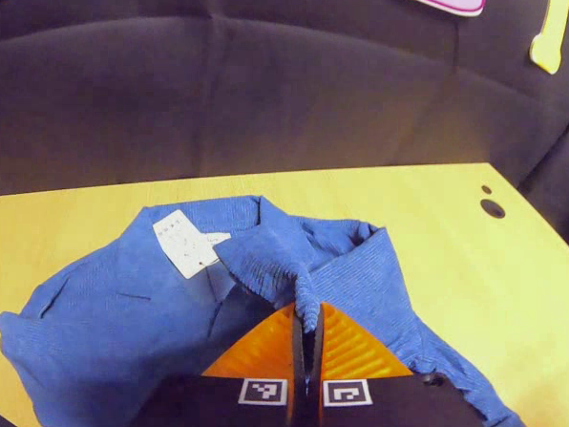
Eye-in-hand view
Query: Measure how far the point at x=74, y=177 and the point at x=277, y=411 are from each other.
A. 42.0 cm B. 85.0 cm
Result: A
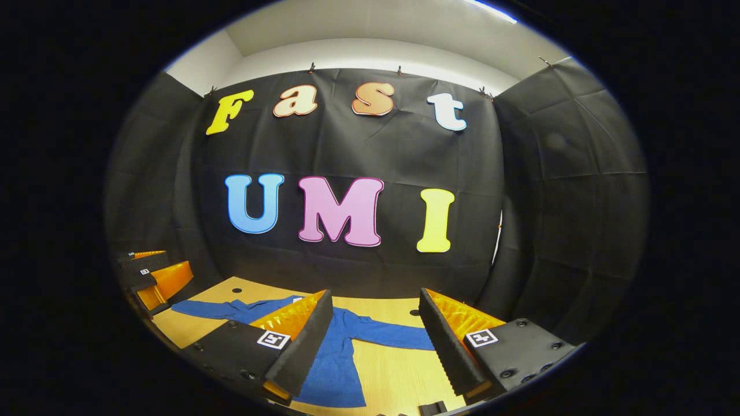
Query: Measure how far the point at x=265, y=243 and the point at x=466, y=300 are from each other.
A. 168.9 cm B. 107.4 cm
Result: B
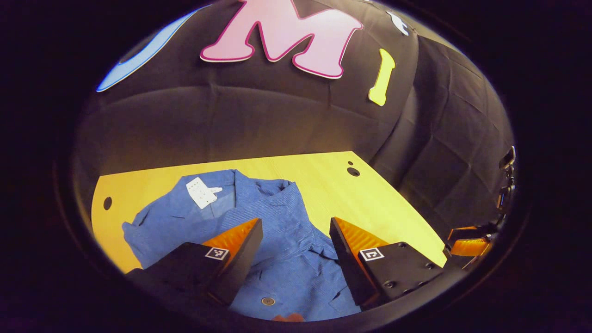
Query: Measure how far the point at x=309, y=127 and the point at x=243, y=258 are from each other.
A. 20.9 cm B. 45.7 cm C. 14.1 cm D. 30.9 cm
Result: B
